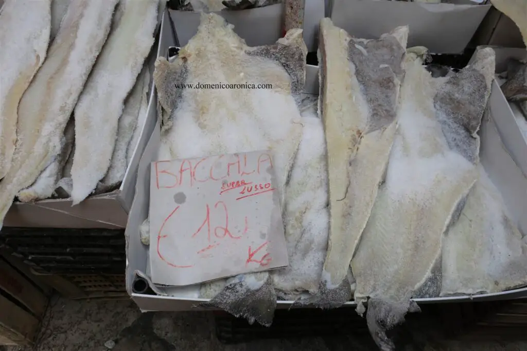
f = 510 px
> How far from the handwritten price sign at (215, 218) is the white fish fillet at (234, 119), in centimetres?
20.4cm
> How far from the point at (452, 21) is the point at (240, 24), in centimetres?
43.5cm
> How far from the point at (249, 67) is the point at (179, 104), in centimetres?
15.3cm
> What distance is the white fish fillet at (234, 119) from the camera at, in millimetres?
953mm
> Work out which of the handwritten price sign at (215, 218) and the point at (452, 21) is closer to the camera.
The handwritten price sign at (215, 218)
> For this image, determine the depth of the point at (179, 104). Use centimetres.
97.3cm
